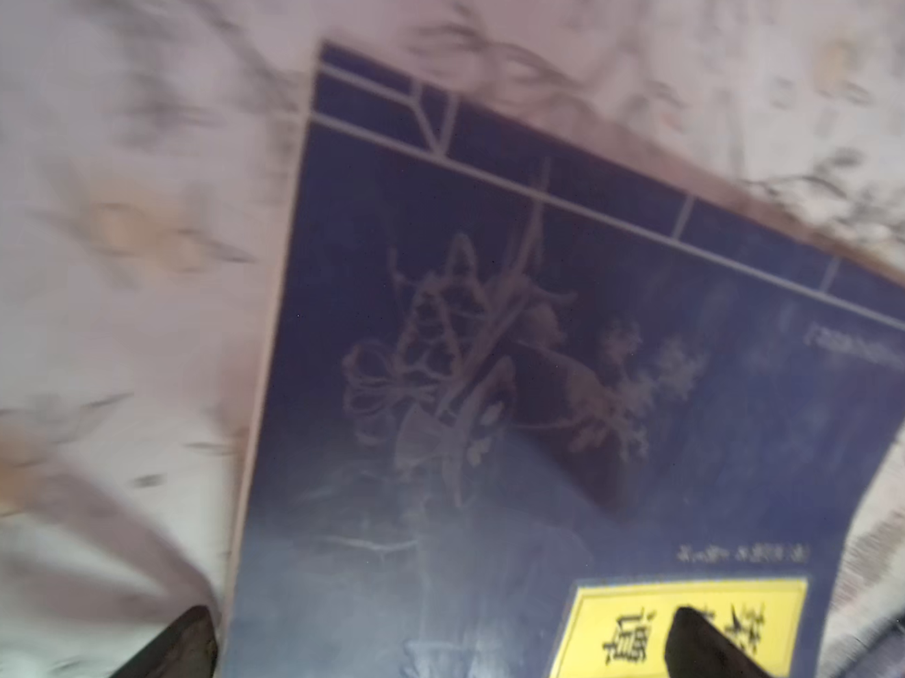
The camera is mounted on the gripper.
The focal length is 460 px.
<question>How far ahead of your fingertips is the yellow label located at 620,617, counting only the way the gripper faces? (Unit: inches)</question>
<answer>0.8 inches.</answer>
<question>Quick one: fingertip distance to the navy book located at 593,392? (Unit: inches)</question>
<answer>2.2 inches.</answer>
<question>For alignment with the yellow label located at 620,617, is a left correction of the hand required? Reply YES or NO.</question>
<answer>NO.</answer>
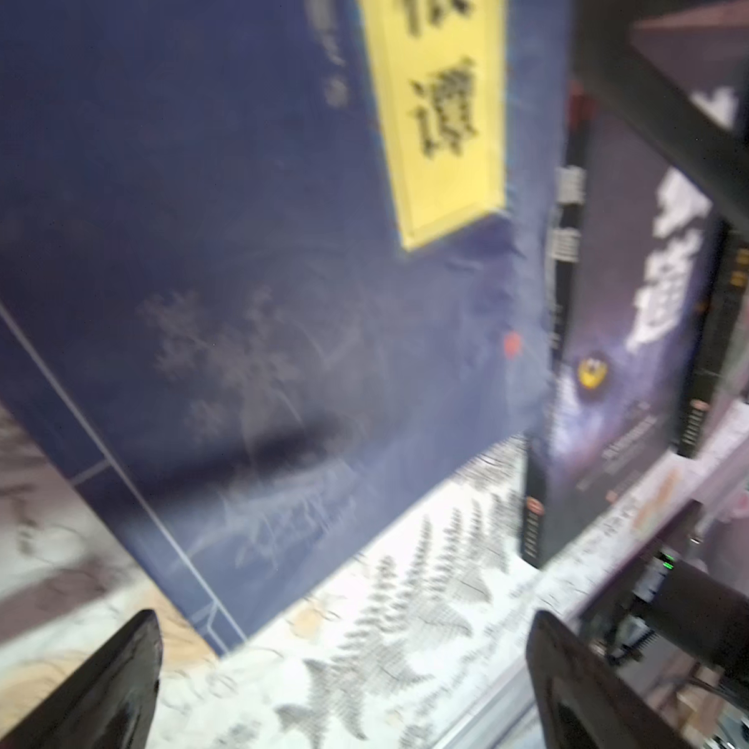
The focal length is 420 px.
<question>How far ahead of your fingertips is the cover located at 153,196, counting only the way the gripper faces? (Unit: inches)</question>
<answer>0.6 inches.</answer>
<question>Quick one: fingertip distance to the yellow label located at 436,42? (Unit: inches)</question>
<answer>4.7 inches.</answer>
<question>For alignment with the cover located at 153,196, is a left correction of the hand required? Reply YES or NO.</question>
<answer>YES.</answer>
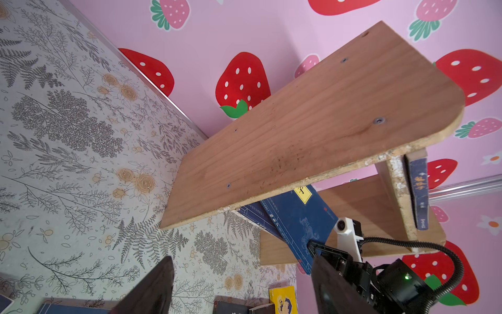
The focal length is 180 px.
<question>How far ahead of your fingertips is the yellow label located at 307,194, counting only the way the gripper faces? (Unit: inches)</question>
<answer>8.9 inches.</answer>
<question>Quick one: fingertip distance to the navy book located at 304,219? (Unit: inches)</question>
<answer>10.9 inches.</answer>
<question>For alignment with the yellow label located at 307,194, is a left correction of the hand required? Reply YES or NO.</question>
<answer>NO.</answer>
